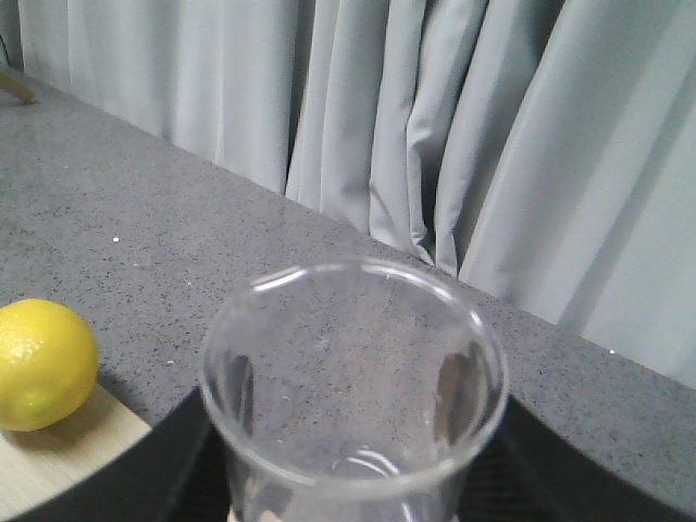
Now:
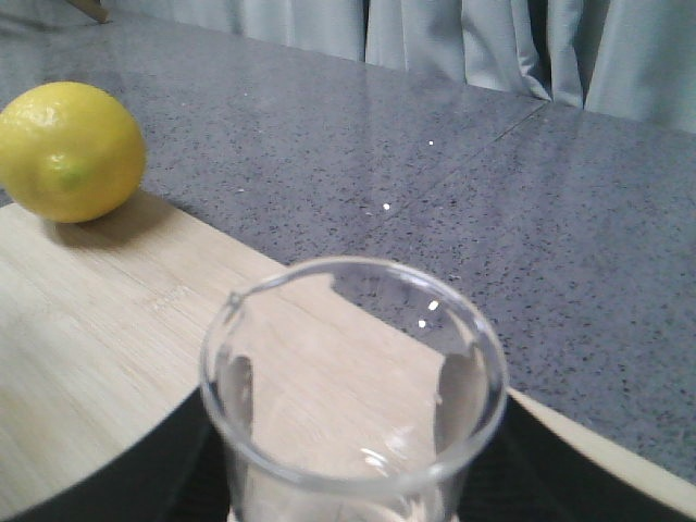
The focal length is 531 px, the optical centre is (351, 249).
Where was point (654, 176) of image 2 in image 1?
hidden
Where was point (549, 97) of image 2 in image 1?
[433, 263]
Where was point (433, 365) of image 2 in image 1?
moved
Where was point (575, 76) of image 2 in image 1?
[453, 254]
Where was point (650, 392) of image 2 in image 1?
out of view
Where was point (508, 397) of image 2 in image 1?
on the gripper
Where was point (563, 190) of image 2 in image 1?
hidden
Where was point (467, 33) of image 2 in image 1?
[373, 195]
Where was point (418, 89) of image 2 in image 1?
[329, 239]
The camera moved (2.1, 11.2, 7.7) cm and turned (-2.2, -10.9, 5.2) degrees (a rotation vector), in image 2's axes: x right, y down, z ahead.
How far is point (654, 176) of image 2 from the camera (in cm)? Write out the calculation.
Same point in image 1: hidden, so can't triangulate
Estimated depth ≈ 34.8 cm
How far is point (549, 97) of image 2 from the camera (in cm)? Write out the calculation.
Same point in image 1: (433, 263)
Lens distortion: small
Without the rotation = (433, 263) rotated by (2.2, 10.9, -5.2) degrees = (541, 230)
Parallax in y = 230 - 97 = 133 px
Pixels from centre = 230 - 249 = -19 px
Depth = (focal length * move down - pixels from centre * move ahead) / parallax = (531 * 11.2 - (-19) * 7.7) / 133 = (5947.2 - (-146.3)) / 133 = 6093.5 / 133 = 45.8 cm
